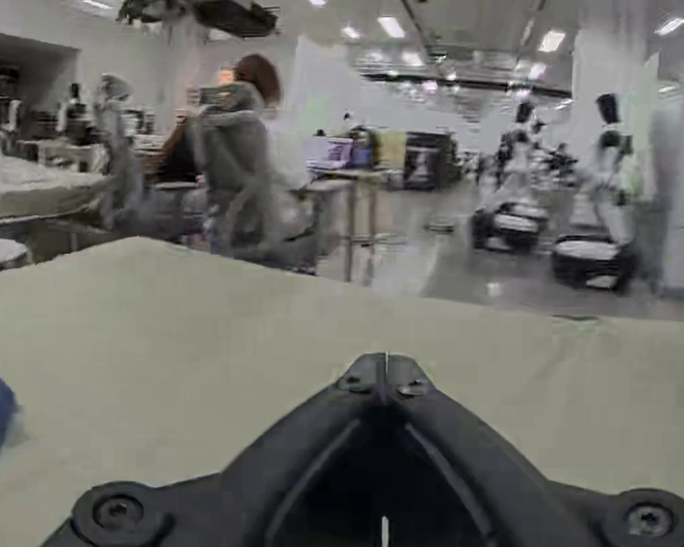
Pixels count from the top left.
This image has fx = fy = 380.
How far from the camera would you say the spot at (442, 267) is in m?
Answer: ~3.05 metres
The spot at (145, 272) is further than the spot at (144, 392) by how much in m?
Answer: ~0.49 metres
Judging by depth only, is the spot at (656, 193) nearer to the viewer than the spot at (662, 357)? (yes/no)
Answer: no
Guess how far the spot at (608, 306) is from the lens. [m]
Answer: ~2.26 metres
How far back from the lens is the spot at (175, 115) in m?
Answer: ~6.92 metres
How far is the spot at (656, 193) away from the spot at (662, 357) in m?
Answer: ~2.81 metres
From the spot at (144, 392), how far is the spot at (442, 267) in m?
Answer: ~2.74 metres
